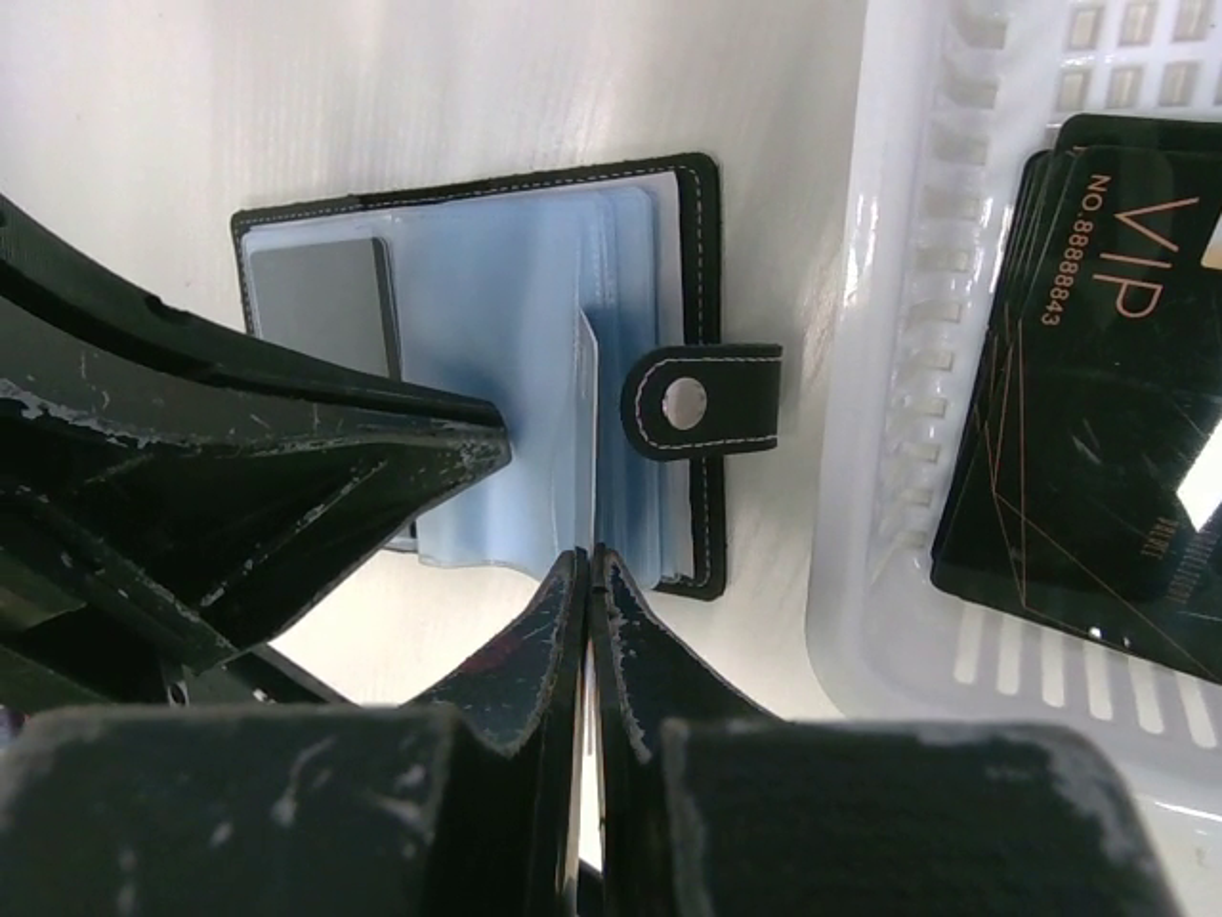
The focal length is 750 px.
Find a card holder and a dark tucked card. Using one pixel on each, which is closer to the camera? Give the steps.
Card holder: pixel (652, 237), depth ≈ 16.7 cm
Dark tucked card: pixel (1079, 520), depth ≈ 13.7 cm
Depths: 13.7 < 16.7
Closer: dark tucked card
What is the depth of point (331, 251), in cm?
21.1
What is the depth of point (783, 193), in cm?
15.5
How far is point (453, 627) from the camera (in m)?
0.235
